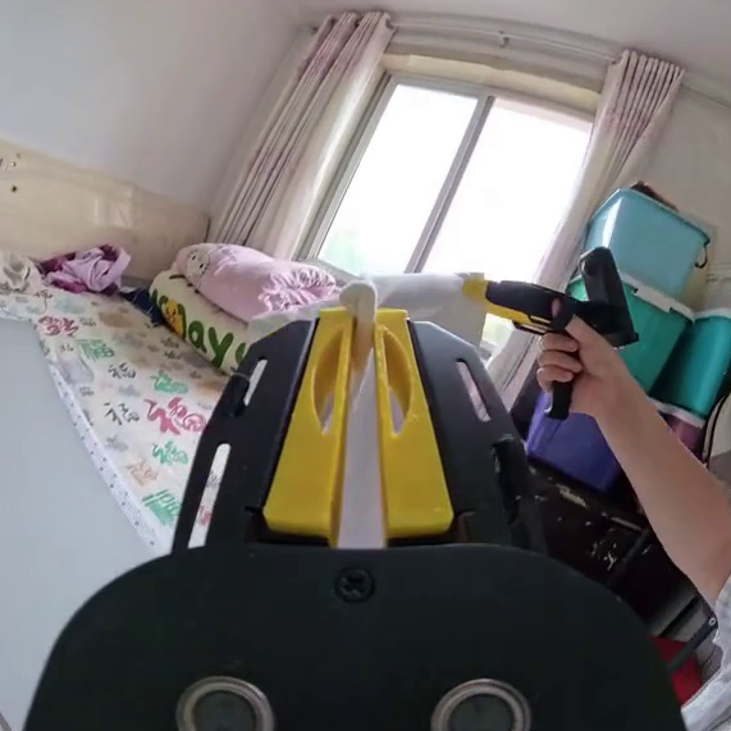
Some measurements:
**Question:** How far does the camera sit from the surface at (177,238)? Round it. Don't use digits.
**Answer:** Two hundred sixteen centimetres

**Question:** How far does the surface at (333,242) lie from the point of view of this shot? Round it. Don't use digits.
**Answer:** Two hundred twenty-one centimetres

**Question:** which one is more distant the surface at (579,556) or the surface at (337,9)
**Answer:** The surface at (337,9)

